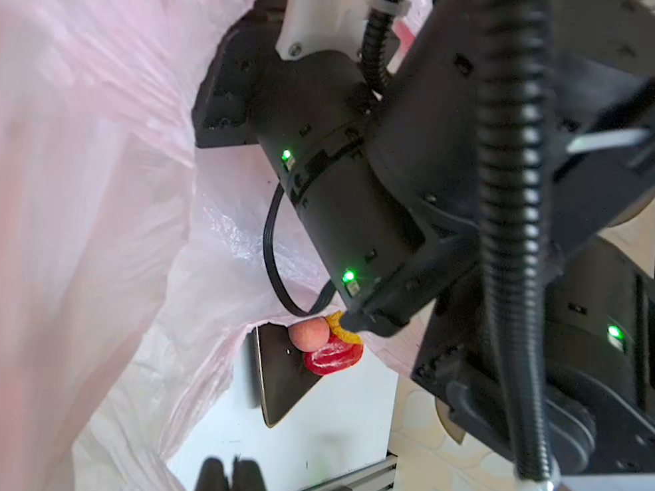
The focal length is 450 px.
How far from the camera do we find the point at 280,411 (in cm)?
41.8

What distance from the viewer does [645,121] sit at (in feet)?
0.389

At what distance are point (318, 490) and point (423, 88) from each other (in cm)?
52.6

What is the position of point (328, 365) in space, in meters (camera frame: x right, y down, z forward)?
(-0.004, 0.112, 0.455)

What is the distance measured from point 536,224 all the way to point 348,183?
8.6 cm

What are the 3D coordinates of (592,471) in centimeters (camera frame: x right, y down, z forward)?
(8.8, 7.3, 17.9)

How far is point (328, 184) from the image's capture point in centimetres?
17.6

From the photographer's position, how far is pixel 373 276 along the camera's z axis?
0.164 metres

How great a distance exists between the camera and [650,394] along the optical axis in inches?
6.60

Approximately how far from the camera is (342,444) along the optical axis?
0.601m

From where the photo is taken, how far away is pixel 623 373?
0.539ft

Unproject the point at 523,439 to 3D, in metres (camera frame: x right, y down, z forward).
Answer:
(0.052, 0.050, 0.139)

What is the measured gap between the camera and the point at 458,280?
6.74 inches

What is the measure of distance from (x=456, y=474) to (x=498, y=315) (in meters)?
0.767

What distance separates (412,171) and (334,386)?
1.502 ft

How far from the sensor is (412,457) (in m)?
0.814

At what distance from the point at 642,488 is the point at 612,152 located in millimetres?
118
